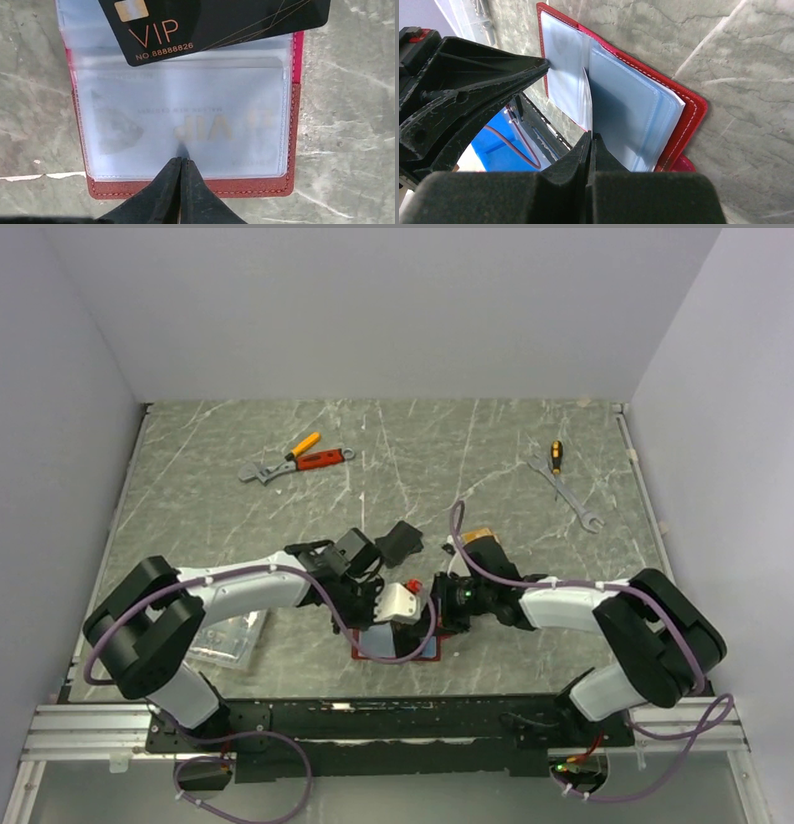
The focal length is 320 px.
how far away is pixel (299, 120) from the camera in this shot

Roughly 15.5 centimetres.

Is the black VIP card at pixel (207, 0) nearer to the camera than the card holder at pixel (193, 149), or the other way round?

The black VIP card.

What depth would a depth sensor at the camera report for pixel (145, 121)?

Roughly 14.6 centimetres.

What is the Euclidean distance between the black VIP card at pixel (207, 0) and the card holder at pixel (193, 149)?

Roughly 6.7 centimetres.

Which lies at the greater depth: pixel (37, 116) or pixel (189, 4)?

Pixel (37, 116).

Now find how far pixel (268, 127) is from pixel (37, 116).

Roughly 11.0 centimetres.

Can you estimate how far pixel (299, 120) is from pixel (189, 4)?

Roughly 7.8 centimetres.

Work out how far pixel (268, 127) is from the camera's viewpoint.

Roughly 14.8 centimetres.

